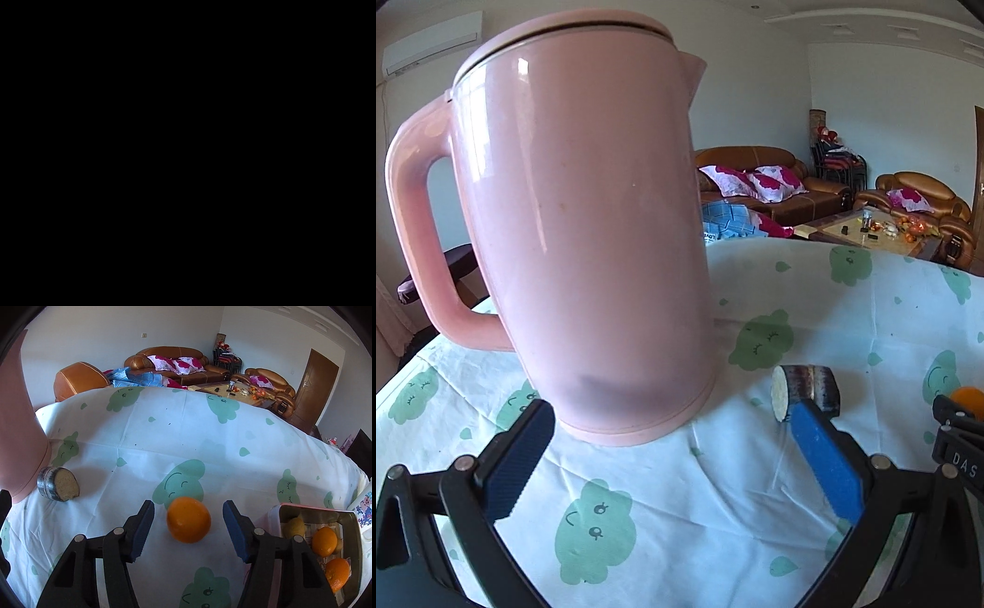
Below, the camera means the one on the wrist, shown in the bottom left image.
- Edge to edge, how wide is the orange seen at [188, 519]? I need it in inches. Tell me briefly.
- It measures about 1.3 inches.
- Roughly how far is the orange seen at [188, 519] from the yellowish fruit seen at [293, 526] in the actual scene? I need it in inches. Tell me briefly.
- About 4.4 inches apart.
